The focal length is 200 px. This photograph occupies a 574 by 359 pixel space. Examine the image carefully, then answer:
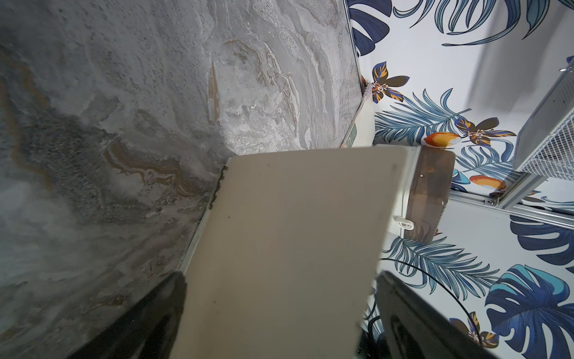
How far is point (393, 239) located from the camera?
0.828m

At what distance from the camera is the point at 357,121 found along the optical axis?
1.648 ft

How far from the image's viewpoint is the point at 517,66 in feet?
1.204

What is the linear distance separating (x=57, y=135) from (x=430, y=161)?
2.407 ft

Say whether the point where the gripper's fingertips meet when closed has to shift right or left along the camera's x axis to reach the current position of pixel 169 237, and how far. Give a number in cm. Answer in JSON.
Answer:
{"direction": "left", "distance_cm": 10.2}

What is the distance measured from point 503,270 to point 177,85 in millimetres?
1016

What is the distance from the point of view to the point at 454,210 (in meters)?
0.780

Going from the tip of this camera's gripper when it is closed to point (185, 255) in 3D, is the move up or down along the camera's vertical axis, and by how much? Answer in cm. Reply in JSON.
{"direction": "down", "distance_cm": 2.7}

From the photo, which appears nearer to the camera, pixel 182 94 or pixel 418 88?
pixel 182 94

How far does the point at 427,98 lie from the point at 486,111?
0.404 feet

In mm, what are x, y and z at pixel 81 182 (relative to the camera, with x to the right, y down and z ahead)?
(-128, 7, 127)

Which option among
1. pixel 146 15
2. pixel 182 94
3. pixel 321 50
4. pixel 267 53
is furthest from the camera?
pixel 321 50

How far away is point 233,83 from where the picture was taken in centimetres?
20.2

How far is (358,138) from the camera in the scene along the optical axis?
1.744 feet

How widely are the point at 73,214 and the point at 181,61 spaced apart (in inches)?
4.87

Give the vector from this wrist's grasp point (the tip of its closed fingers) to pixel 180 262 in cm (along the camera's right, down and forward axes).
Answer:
(-9.9, 3.3, 9.8)

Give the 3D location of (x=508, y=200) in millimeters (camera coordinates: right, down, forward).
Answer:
(743, 95, 660)

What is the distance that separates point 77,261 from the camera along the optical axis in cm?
13.3

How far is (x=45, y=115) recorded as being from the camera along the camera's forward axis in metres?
0.111

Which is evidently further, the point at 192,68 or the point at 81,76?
the point at 192,68

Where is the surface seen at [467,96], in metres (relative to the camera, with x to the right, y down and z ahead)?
(0.423, -0.157, 0.457)

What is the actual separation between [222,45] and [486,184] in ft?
3.028

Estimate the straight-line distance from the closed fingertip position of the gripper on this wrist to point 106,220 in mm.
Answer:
134

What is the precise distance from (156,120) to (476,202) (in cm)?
103.7

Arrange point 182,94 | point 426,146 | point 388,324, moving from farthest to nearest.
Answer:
point 426,146 → point 182,94 → point 388,324

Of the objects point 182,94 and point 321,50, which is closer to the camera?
point 182,94

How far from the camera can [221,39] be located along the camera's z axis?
7.24 inches
